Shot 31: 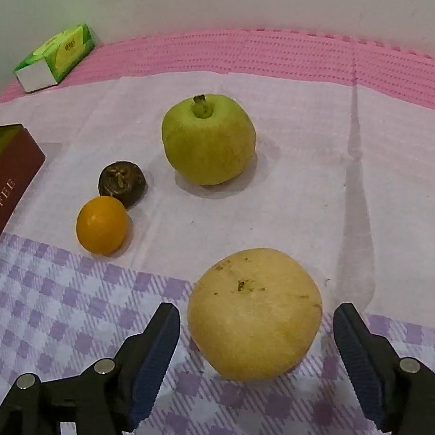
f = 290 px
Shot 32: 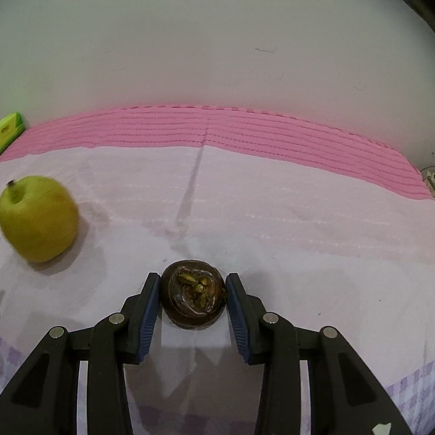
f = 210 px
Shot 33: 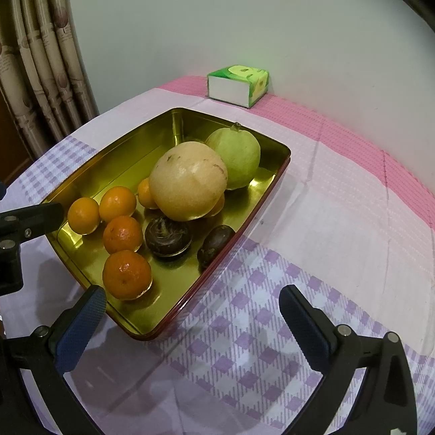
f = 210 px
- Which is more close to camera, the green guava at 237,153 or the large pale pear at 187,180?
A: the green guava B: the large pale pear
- B: the large pale pear
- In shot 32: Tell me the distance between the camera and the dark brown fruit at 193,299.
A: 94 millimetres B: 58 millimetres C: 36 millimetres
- A: 94 millimetres
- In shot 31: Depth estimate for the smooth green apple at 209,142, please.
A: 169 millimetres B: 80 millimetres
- A: 169 millimetres
